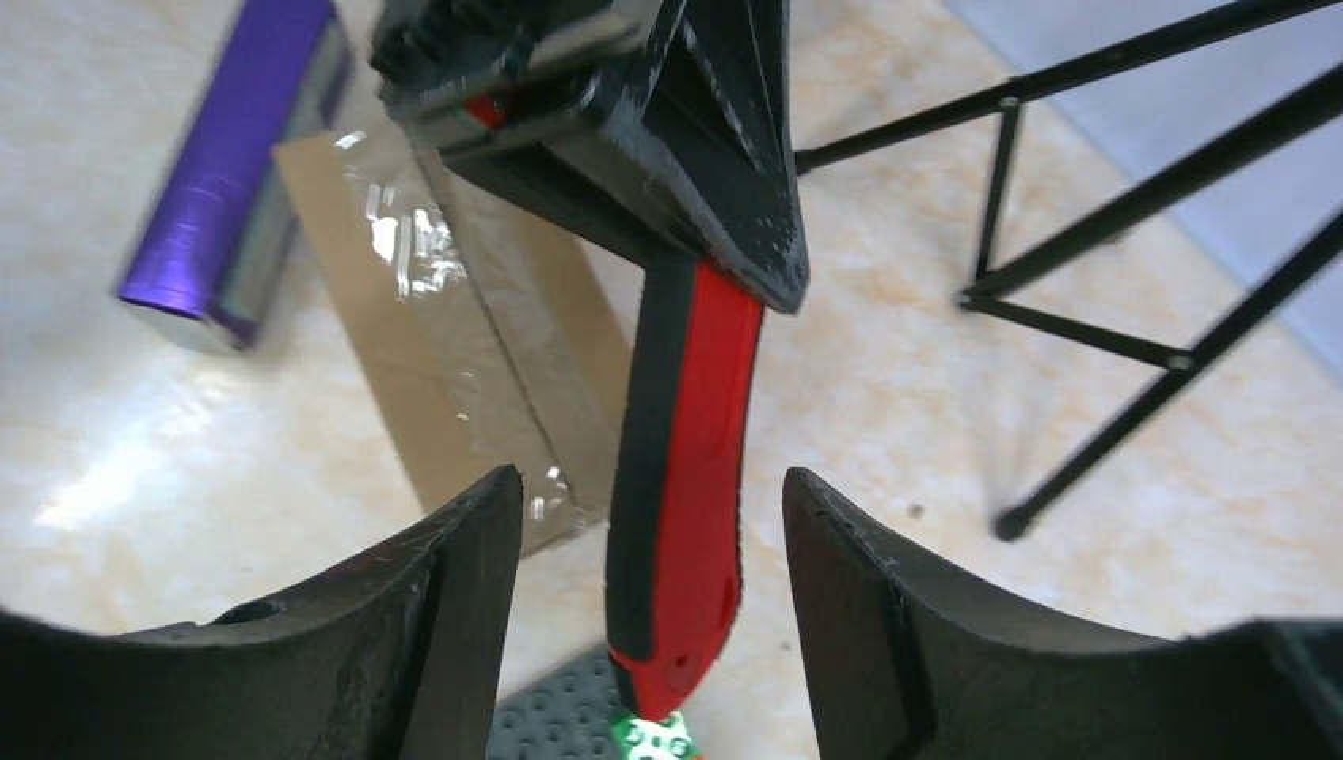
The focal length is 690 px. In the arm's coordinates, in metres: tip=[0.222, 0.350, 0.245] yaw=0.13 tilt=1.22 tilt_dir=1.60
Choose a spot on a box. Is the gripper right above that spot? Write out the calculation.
Box: pixel (477, 317)
Spot straight below the gripper: (653, 479)
Gap right in the picture ~ -0.042 m
Gap up in the picture ~ 0.076 m
Picture right, in the arm's axes = (cos(yaw), sin(yaw)) = (cos(0.13), sin(0.13)) = (0.992, 0.130)
Picture up, in the arm's axes = (-sin(yaw), cos(yaw)) = (-0.130, 0.992)
Move = gap right * picture right + gap up * picture up = -0.042 * (0.992, 0.130) + 0.076 * (-0.130, 0.992) = (-0.052, 0.070) m
Target = tip + move = (0.222, 0.350) + (-0.052, 0.070) = (0.170, 0.420) m
Length of the move = sqrt((-0.052)**2 + 0.070**2) = 0.087 m
Lined up (within 0.02 m)? 0.087 >= 0.02, so no
